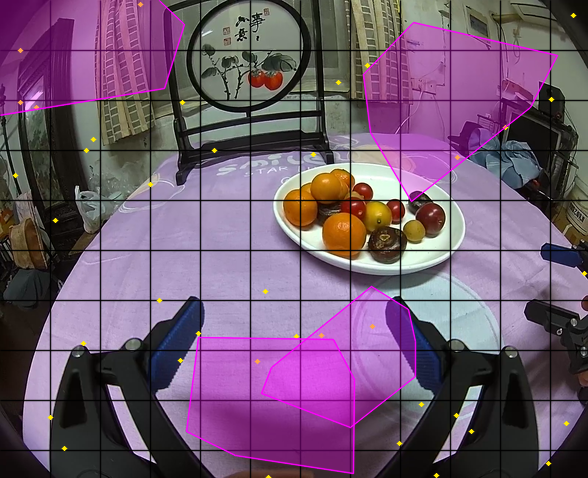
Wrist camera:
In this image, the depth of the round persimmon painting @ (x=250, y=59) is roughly 377 millimetres.
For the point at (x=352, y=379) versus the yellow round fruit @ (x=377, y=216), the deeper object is the yellow round fruit @ (x=377, y=216).
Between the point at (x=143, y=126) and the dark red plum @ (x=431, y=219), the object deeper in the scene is the point at (x=143, y=126).
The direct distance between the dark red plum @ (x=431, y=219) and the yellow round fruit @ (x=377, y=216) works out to 70 millimetres.
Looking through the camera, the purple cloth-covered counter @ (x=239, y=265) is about 242 millimetres away.
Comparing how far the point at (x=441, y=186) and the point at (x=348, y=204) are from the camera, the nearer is the point at (x=348, y=204).
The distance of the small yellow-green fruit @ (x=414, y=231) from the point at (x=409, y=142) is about 451 millimetres.
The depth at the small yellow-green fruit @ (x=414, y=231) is 234 millimetres.
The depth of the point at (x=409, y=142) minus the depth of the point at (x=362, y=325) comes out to 373 millimetres.
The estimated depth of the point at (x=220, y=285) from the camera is 219 millimetres.
